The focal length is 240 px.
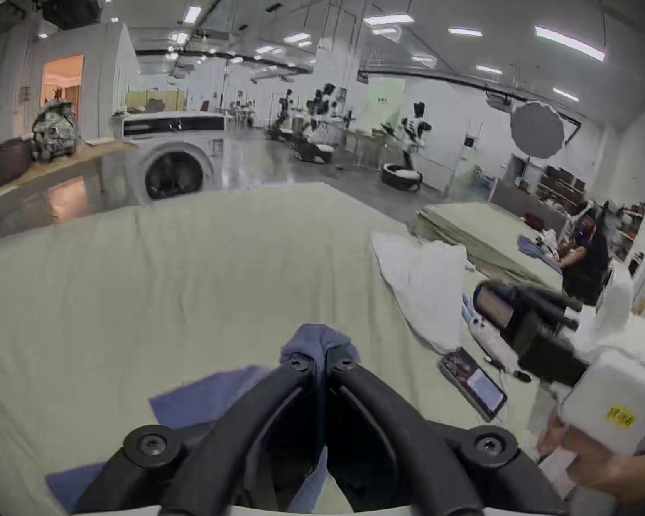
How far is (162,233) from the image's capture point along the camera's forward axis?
539 mm

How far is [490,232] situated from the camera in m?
1.504

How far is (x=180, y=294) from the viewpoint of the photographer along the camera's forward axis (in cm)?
39.8

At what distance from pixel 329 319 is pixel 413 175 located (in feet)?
12.770

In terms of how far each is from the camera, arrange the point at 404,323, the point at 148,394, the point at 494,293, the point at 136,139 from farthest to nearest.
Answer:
the point at 136,139
the point at 404,323
the point at 148,394
the point at 494,293

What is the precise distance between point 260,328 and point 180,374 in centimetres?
15.6

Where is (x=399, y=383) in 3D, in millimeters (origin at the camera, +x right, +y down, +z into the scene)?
(127, 208, 345)

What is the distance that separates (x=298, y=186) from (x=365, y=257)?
556mm

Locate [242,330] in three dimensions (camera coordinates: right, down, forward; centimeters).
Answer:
(-13.4, 12.5, 37.5)

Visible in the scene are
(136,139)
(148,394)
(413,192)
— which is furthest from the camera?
(413,192)

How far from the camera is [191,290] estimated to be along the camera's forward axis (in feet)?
1.355

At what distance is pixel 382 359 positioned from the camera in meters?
0.381

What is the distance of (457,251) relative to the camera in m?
0.727

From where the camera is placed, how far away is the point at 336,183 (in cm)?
333.2

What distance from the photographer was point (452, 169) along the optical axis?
4051 millimetres

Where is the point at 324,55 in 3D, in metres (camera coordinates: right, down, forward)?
(0.102, -5.481, 4.877)

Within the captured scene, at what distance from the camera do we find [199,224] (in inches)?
24.03

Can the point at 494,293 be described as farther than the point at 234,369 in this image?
No

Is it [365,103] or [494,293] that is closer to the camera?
[494,293]

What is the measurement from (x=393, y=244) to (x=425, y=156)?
15.190 feet

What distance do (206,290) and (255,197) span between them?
0.496 m

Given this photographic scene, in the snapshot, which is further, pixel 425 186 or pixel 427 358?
pixel 425 186

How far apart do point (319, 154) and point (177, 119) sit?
344.4cm
